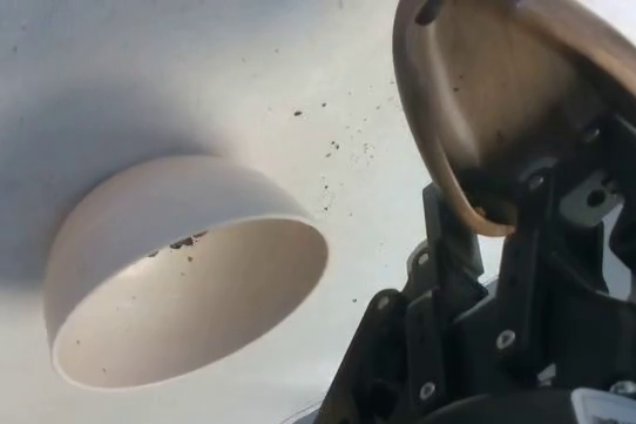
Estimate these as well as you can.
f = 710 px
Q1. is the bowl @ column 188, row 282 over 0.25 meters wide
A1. no

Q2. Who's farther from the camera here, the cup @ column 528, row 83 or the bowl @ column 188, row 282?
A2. the bowl

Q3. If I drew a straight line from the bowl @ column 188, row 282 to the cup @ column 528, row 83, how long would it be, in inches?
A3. 8.2 inches

